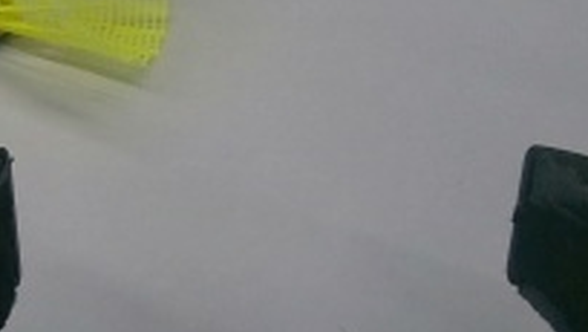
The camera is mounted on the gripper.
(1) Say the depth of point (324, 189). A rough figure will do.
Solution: 173 mm.
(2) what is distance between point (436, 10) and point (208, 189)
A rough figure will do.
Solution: 119 mm.
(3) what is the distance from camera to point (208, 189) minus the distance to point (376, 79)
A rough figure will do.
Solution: -36 mm.
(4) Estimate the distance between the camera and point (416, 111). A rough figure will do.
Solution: 197 mm.
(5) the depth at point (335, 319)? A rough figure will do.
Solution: 146 mm.
